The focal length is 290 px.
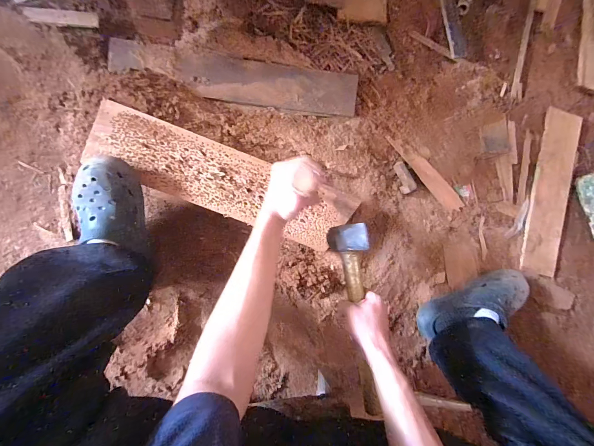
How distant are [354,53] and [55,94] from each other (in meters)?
0.606

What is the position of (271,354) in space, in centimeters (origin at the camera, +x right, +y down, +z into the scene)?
(-5.5, 28.2, 63.2)

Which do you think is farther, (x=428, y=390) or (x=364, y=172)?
(x=428, y=390)

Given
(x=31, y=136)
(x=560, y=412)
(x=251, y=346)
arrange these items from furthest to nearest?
1. (x=31, y=136)
2. (x=560, y=412)
3. (x=251, y=346)

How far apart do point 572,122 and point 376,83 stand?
21.03 inches

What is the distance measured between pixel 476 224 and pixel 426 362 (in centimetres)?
35.4

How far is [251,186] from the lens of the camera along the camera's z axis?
557mm

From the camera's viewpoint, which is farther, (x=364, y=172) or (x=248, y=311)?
(x=364, y=172)

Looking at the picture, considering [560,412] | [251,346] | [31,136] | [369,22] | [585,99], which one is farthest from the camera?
[585,99]

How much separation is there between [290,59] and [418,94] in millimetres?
316

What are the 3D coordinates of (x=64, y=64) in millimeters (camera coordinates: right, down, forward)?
(-439, -297, 555)

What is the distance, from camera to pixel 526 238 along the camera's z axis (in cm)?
72.9

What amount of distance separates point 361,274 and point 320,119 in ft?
1.132

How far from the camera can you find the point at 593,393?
775mm

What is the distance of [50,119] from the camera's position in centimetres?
55.6

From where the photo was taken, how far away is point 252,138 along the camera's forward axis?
59.0 cm

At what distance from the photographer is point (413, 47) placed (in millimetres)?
692

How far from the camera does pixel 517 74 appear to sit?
0.732 meters

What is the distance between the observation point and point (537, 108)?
0.743 metres

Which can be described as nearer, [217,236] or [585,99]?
[217,236]

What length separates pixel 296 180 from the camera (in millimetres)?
368

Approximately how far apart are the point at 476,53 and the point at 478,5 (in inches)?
4.36

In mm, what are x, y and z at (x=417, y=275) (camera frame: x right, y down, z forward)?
(283, 124, 692)
